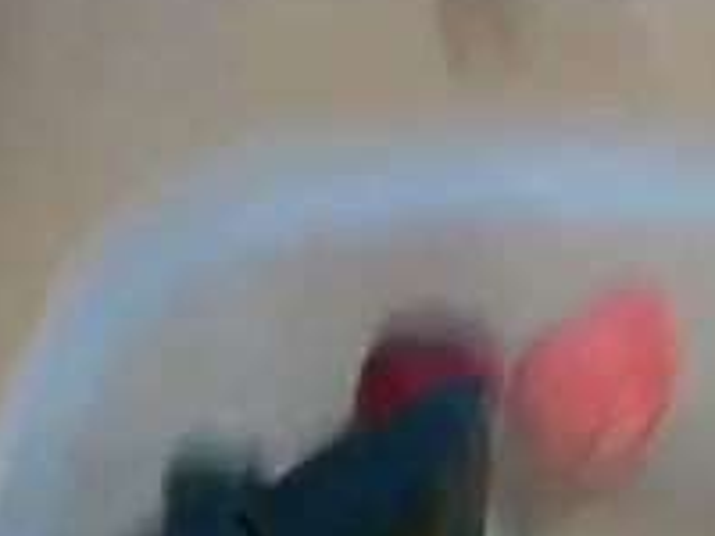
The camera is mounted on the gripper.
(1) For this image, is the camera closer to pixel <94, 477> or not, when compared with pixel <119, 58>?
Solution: Yes.
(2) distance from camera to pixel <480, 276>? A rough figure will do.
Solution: ~0.22 m.
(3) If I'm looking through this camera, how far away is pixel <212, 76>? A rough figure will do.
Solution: ~0.25 m.
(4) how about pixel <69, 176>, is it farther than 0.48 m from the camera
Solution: No.
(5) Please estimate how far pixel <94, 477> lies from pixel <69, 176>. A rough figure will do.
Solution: ~0.06 m.
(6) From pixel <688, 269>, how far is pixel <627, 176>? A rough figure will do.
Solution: ~0.03 m.
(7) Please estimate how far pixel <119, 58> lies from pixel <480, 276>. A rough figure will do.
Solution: ~0.09 m.
